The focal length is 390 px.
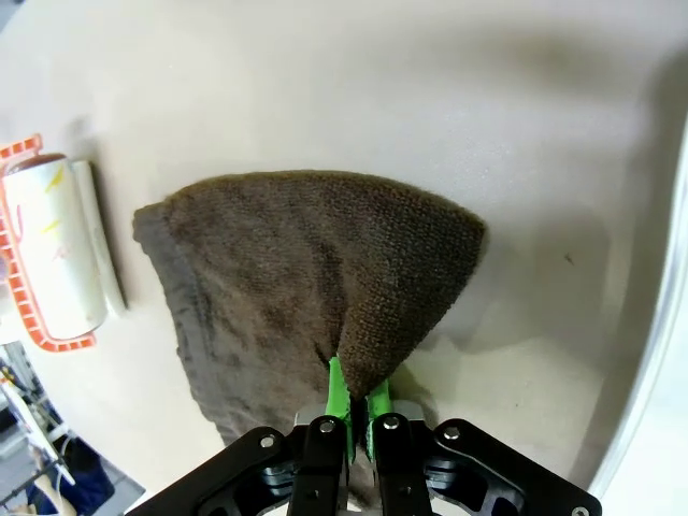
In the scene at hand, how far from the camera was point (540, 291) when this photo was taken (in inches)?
4.72

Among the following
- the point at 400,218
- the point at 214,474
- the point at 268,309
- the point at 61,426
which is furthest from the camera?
the point at 61,426

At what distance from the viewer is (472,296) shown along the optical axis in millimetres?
132

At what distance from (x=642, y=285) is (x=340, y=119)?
11.7cm

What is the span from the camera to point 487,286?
0.420ft

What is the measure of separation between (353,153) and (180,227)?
0.089m

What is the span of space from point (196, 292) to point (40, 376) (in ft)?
1.967

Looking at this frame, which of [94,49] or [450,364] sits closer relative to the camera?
[450,364]

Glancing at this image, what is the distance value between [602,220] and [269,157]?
0.397 feet

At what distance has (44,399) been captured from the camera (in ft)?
4.938

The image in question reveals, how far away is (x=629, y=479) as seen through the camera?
4.78 inches

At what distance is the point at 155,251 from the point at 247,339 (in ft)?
0.213

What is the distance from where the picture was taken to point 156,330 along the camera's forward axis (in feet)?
0.770

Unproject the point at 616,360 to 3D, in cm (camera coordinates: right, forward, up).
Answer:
(9.7, 11.4, -3.4)

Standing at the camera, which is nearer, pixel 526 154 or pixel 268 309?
pixel 526 154

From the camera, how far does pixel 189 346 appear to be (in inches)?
7.78

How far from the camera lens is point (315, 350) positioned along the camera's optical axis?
15.6cm

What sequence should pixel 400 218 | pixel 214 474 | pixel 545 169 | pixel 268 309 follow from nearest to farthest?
1. pixel 214 474
2. pixel 545 169
3. pixel 400 218
4. pixel 268 309

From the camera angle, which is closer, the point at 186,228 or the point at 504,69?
the point at 504,69

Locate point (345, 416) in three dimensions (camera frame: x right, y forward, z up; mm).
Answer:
(0, 108, -44)

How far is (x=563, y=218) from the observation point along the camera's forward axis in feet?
0.355

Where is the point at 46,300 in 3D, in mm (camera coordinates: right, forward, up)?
(-179, 188, -21)

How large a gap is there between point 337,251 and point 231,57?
8.9 cm
